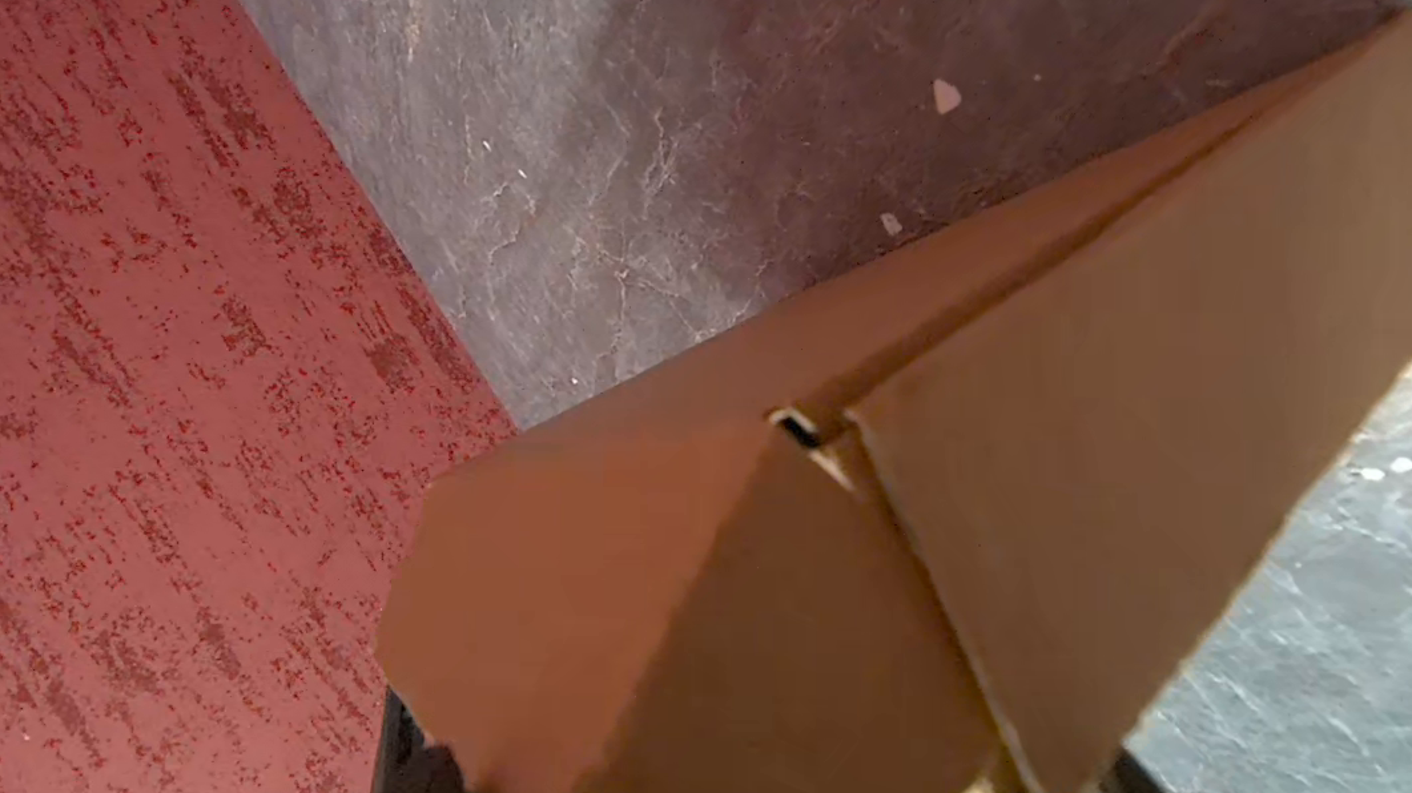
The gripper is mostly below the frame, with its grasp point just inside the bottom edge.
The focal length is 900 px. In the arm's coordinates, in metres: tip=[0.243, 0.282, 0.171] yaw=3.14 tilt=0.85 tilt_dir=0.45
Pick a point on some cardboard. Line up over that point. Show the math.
Cardboard: at (832, 587)
Spot straight below the gripper: (1335, 122)
Gap right in the picture ~ 0.000 m
Gap up in the picture ~ 0.029 m (as if seen from straight overhead; perspective puts the point's pixel below the landing spot)
Picture right, in the arm's axes = (cos(yaw), sin(yaw)) = (cos(3.14), sin(3.14)) = (-1.000, 0.002)
Picture up, in the arm's axes = (-sin(yaw), cos(yaw)) = (-0.002, -1.000)
Move = gap right * picture right + gap up * picture up = 0.000 * (-1.000, 0.002) + 0.029 * (-0.002, -1.000) = (0.000, -0.029) m
Goal = tip + move = (0.243, 0.282) + (0.000, -0.029) = (0.243, 0.253) m
Distance to move = sqrt(0.000**2 + (-0.029)**2) = 0.029 m
Lined up before moving (within 0.02 m)? 0.029 >= 0.02, so no
